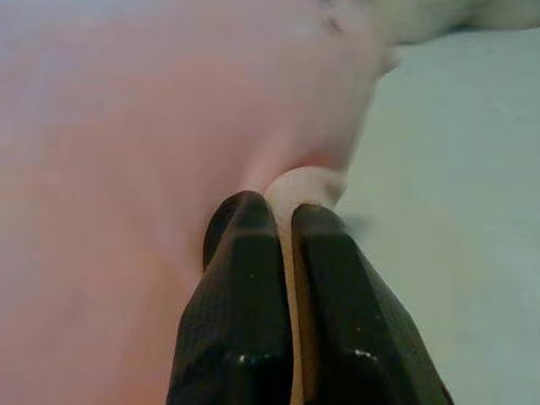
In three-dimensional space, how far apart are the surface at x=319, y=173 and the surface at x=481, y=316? 34.3cm
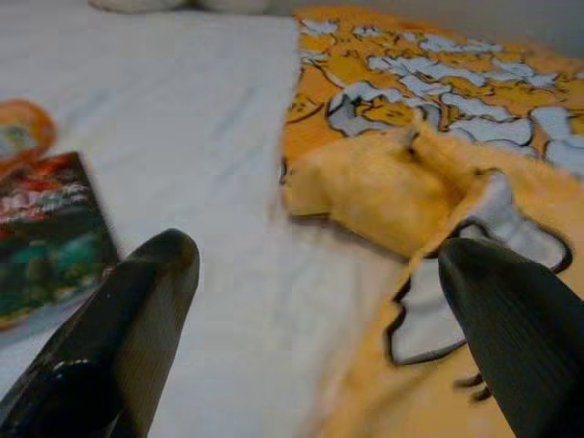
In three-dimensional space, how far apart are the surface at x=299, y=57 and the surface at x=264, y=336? 66.9cm
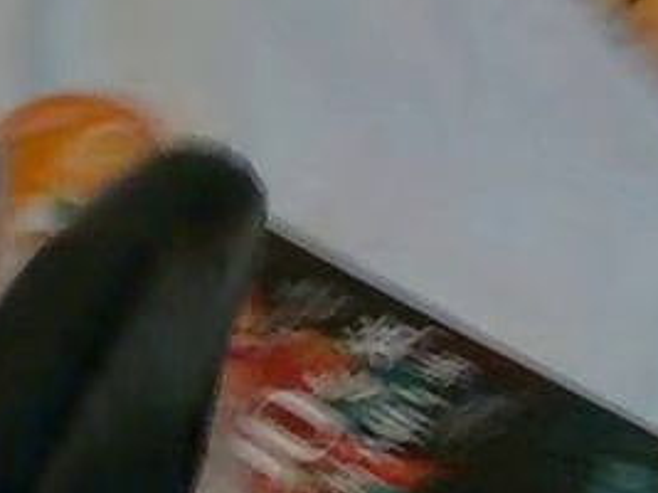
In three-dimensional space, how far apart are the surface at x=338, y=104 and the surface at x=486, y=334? 13.3cm
